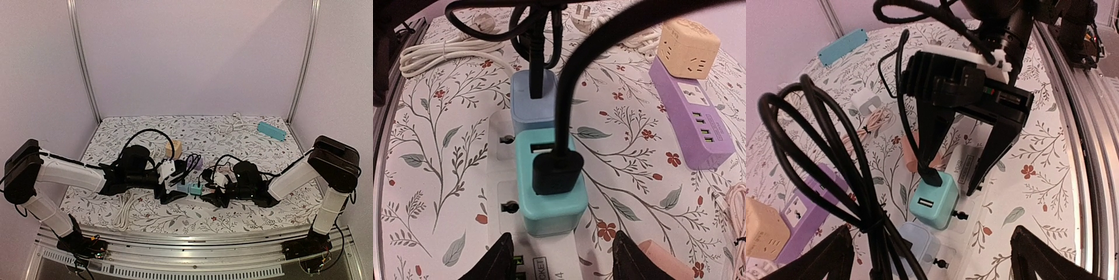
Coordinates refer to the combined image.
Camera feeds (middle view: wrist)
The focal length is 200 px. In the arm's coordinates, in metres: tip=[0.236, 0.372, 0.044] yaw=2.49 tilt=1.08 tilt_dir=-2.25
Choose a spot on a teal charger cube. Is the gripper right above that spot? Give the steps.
Teal charger cube: pixel (551, 201)
Where the gripper would land: (562, 242)
Offset right in the picture ≈ -0.006 m
Offset up in the picture ≈ 0.009 m
Picture right, in the arm's axes = (cos(yaw), sin(yaw)) = (cos(2.49), sin(2.49)) = (-0.795, 0.606)
Picture up, in the arm's axes = (-sin(yaw), cos(yaw)) = (-0.606, -0.795)
Move = offset right × picture right + offset up × picture up = -0.006 × (-0.795, 0.606) + 0.009 × (-0.606, -0.795) = (-0.001, -0.011) m
Goal = tip + move = (0.236, 0.372) + (-0.001, -0.011) = (0.235, 0.361) m
Length of the move = √((-0.001)² + (-0.011)²) = 0.011 m
Lined up (within 0.02 m)? 0.011 < 0.02, so yes
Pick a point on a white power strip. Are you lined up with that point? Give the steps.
White power strip: pixel (502, 175)
Where the gripper would land: (562, 242)
Offset right in the picture ≈ -0.037 m
Offset up in the picture ≈ 0.041 m
Picture right, in the arm's axes = (cos(yaw), sin(yaw)) = (cos(2.49), sin(2.49)) = (-0.795, 0.606)
Picture up, in the arm's axes = (-sin(yaw), cos(yaw)) = (-0.606, -0.795)
Move = offset right × picture right + offset up × picture up = -0.037 × (-0.795, 0.606) + 0.041 × (-0.606, -0.795) = (0.005, -0.055) m
Goal = tip + move = (0.236, 0.372) + (0.005, -0.055) = (0.241, 0.317) m
Length of the move = √(0.005² + (-0.055)²) = 0.055 m
Lined up (within 0.02 m)? 0.055 ≥ 0.02, so no
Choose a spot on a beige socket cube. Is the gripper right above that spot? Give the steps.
Beige socket cube: pixel (691, 38)
Where the gripper would land: (562, 242)
Offset right in the picture ≈ 0.130 m
Offset up in the picture ≈ 0.157 m
Picture right, in the arm's axes = (cos(yaw), sin(yaw)) = (cos(2.49), sin(2.49)) = (-0.795, 0.606)
Picture up, in the arm's axes = (-sin(yaw), cos(yaw)) = (-0.606, -0.795)
Move = offset right × picture right + offset up × picture up = 0.130 × (-0.795, 0.606) + 0.157 × (-0.606, -0.795) = (-0.198, -0.046) m
Goal = tip + move = (0.236, 0.372) + (-0.198, -0.046) = (0.038, 0.326) m
Length of the move = √((-0.198)² + (-0.046)²) = 0.203 m
Lined up (within 0.02 m)? 0.203 ≥ 0.02, so no
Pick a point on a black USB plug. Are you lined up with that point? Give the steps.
Black USB plug: pixel (556, 172)
Where the gripper would land: (562, 242)
Offset right in the picture ≈ -0.004 m
Offset up in the picture ≈ 0.015 m
Picture right, in the arm's axes = (cos(yaw), sin(yaw)) = (cos(2.49), sin(2.49)) = (-0.795, 0.606)
Picture up, in the arm's axes = (-sin(yaw), cos(yaw)) = (-0.606, -0.795)
Move = offset right × picture right + offset up × picture up = -0.004 × (-0.795, 0.606) + 0.015 × (-0.606, -0.795) = (-0.006, -0.014) m
Goal = tip + move = (0.236, 0.372) + (-0.006, -0.014) = (0.230, 0.358) m
Length of the move = √((-0.006)² + (-0.014)²) = 0.015 m
Lined up (within 0.02 m)? 0.015 < 0.02, so yes
